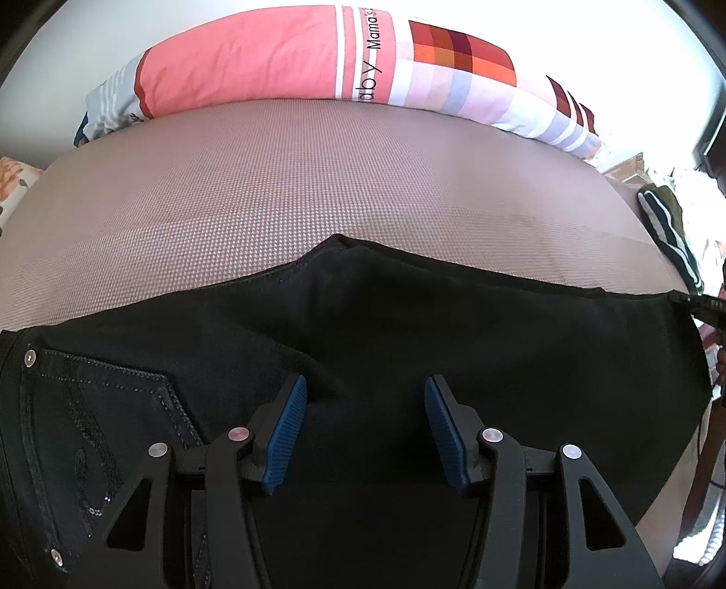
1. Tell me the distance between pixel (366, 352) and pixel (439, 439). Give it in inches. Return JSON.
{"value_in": 2.3}
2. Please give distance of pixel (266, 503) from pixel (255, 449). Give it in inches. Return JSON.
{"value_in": 1.9}
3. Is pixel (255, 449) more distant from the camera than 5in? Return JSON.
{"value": false}
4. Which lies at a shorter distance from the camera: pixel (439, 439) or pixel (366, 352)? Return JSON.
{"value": "pixel (439, 439)"}
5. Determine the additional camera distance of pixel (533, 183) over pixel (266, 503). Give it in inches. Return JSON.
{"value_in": 8.5}
